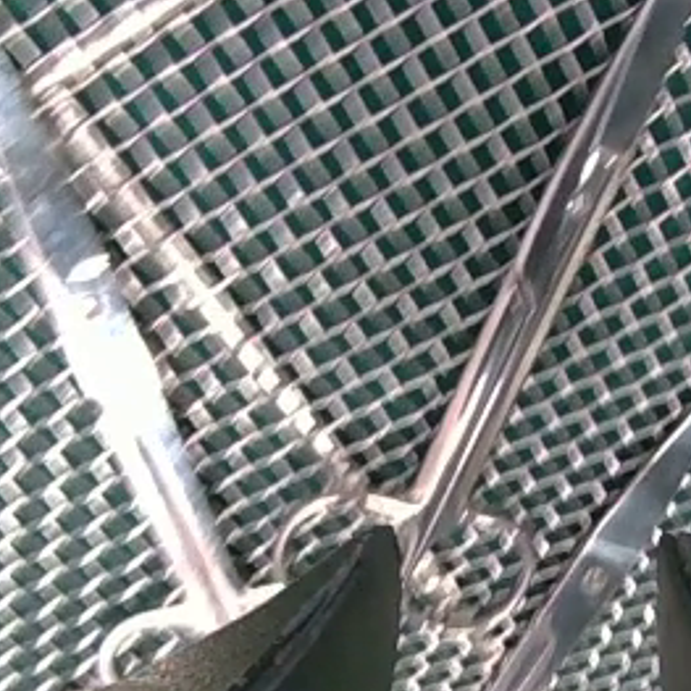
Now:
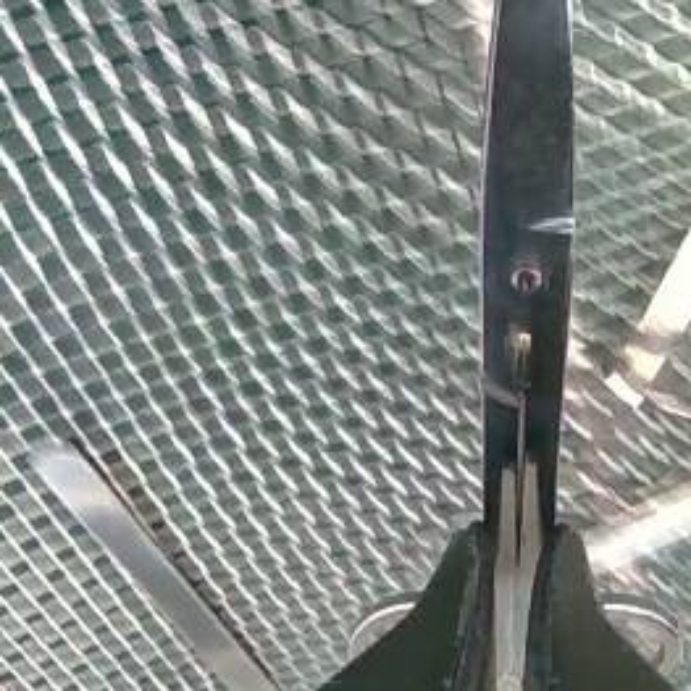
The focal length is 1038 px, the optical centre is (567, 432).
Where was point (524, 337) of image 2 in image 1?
moved
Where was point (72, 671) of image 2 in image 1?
out of view
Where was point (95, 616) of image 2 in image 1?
out of view
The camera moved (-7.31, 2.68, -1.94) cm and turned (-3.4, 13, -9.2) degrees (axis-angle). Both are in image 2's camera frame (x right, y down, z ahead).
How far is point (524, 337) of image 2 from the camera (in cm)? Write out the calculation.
Match in image 1: it moved, so can't triangulate
Depth ≈ 12.6 cm
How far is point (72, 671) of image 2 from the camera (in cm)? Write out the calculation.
Match in image 1: out of view, so can't triangulate
Depth ≈ 23.9 cm
